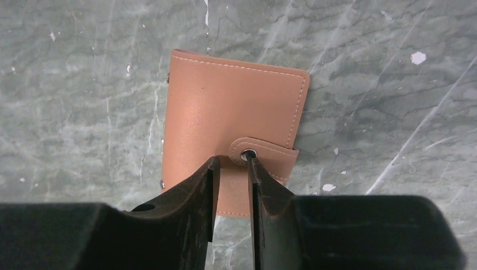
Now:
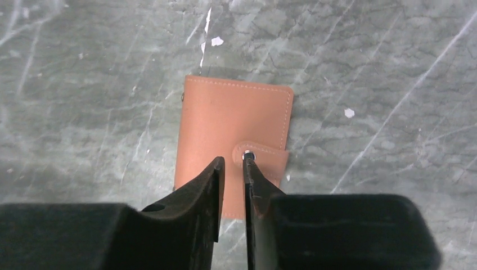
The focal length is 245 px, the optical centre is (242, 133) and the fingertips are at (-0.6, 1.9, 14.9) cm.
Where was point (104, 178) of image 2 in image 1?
[122, 176]
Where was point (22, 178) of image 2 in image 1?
[37, 185]
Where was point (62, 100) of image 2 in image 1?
[49, 96]
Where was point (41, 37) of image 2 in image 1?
out of view
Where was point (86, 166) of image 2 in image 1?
[98, 166]
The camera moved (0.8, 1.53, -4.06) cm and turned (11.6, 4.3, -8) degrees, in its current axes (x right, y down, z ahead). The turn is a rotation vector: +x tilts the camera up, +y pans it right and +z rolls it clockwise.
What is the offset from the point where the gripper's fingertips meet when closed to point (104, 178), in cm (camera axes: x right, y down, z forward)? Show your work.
Match in image 1: (122, 176)
Lens distortion: small
Without the rotation = (122, 176) rotated by (-11.6, -4.3, 8) degrees = (82, 212)
Shift in y = 212 - 178 = 34 px
Pixels from centre = 212 - 133 = 79 px
Depth = (focal length * move down - pixels from centre * move ahead) / shift = (245 * 1.53 - 79 * (-4.06)) / 34 = (374.85 - (-320.74)) / 34 = 695.59 / 34 = 20.5 cm
Right of the camera: about -11.7 cm
Down from the camera: about 3.8 cm
Offset = (right, down, depth) - fingertips = (-11.7, 3.8, 20.5) - (-0.6, 1.9, 14.9) = (-11.1, 1.9, 5.6) cm
Would the fingertips close on that exact spot? no
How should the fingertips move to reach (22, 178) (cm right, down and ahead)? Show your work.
Match in image 1: (37, 185)
Lens distortion: small
Without the rotation = (37, 185) rotated by (-11.6, -4.3, 8) degrees = (-19, 210)
Shift in x = -19 - 22 = -41 px
Pixels from centre = -19 - 242 = -261 px
Depth = (focal length * move right - pixels from centre * move ahead) / shift = (245 * 0.8 - (-261) * (-4.06)) / (-41) = (196 - 1059.66) / (-41) = -863.66 / (-41) = 21.1 cm
Right of the camera: about -19.3 cm
Down from the camera: about 3.9 cm
Offset = (right, down, depth) - fingertips = (-19.3, 3.9, 21.1) - (-0.6, 1.9, 14.9) = (-18.7, 2.0, 6.2) cm
Would the fingertips close on that exact spot? no
